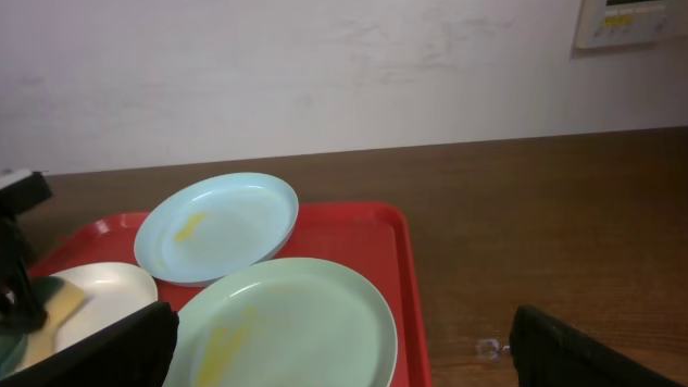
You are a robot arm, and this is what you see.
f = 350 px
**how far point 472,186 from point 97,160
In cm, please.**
66.2 cm.

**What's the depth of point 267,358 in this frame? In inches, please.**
10.8 in.

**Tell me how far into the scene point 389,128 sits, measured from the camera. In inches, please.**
23.9 in.

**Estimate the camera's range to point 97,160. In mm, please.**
651 mm.

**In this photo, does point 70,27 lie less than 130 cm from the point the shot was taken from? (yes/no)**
Yes.

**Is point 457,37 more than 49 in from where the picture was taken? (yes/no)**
No.

